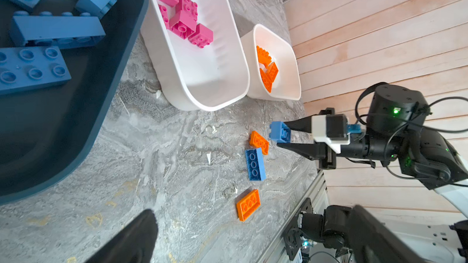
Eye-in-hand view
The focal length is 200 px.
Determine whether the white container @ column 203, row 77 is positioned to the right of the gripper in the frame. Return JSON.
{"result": false}
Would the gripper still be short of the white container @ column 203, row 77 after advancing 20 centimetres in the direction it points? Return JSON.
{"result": true}
